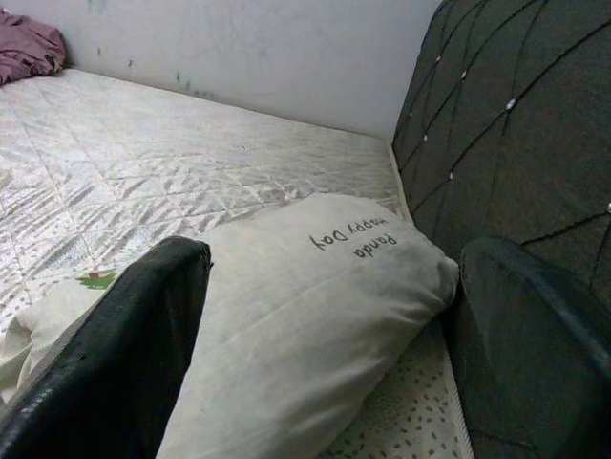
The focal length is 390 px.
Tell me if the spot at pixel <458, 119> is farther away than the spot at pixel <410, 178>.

No.

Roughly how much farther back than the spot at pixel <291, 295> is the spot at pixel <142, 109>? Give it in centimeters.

82.3cm.

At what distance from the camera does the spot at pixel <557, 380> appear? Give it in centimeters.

6.7cm.

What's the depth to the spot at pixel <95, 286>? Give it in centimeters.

42.4cm.

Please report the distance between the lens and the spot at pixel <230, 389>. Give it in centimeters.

33.1cm.

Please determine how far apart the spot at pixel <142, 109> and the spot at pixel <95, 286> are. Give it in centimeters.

97.8cm.

